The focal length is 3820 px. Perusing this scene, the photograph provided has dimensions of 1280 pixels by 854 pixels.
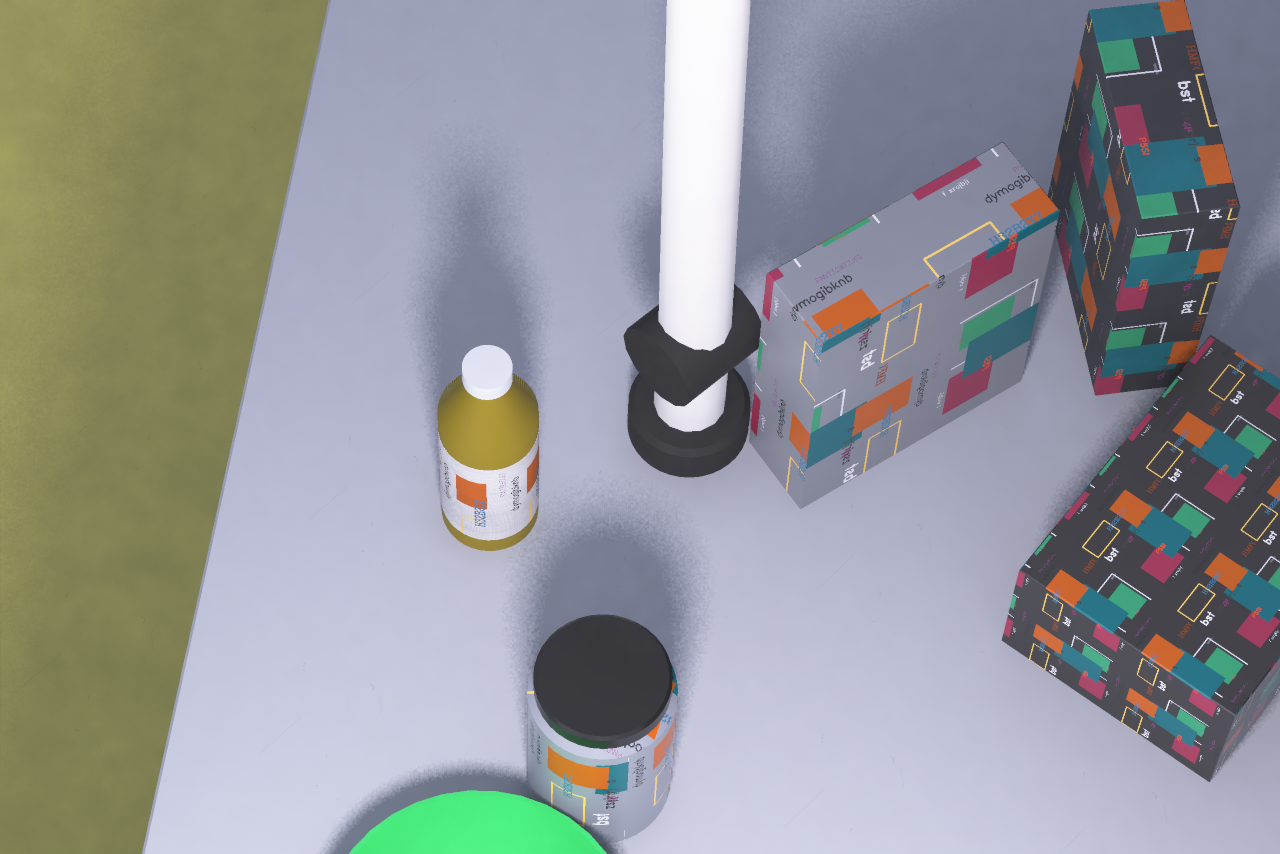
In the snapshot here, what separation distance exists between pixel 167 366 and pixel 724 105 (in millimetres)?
1215

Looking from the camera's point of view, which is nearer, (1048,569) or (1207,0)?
(1048,569)

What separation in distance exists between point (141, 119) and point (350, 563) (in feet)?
3.404

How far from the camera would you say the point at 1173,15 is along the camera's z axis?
7.674ft

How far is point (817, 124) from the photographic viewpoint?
2553 millimetres

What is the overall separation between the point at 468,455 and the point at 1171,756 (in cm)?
46.9

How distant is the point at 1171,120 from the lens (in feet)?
7.552

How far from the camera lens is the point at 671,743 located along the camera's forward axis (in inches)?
88.02

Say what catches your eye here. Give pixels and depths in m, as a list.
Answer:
- bottle (489,452): 2.282 m
- box (900,323): 2.272 m

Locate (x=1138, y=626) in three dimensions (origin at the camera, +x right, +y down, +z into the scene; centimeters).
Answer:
(29.6, 11.9, 227.0)

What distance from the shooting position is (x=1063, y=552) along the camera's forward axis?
2292mm

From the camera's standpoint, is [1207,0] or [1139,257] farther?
[1207,0]

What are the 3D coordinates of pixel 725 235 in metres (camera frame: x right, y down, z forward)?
(0.049, -0.111, 2.208)

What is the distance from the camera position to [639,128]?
2.548 metres

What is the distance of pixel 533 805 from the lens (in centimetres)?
225.6

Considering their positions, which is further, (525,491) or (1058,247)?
(1058,247)

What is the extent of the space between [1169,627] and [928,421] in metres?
0.236

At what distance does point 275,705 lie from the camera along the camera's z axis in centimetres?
233.9
